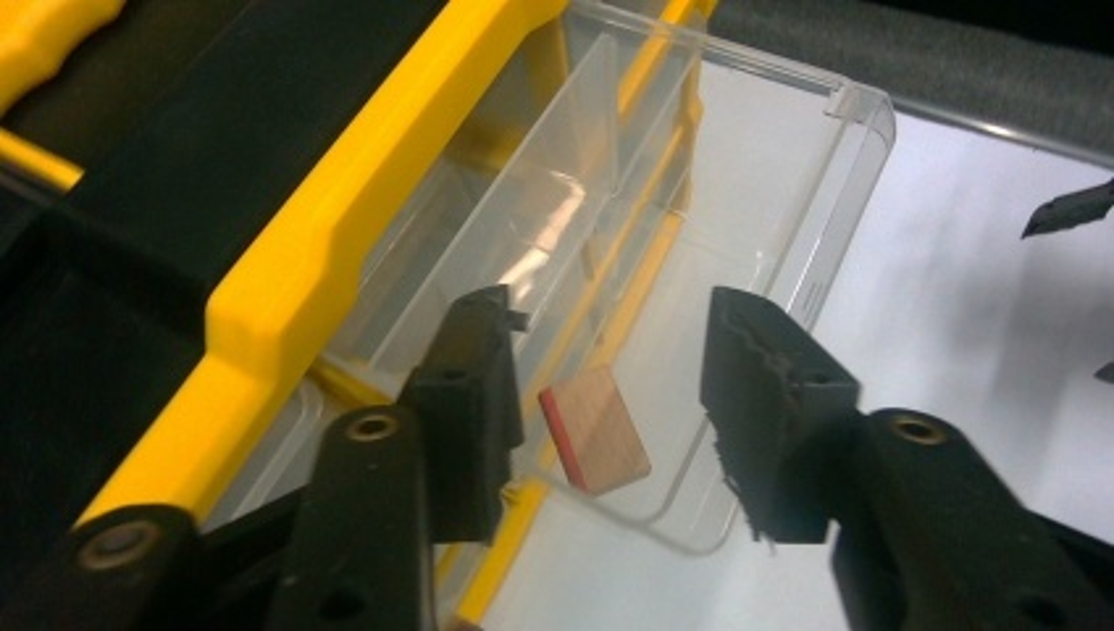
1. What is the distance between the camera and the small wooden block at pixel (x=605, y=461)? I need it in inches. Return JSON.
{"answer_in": 6.9}
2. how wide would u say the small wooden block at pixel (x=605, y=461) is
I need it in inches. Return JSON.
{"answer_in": 1.0}
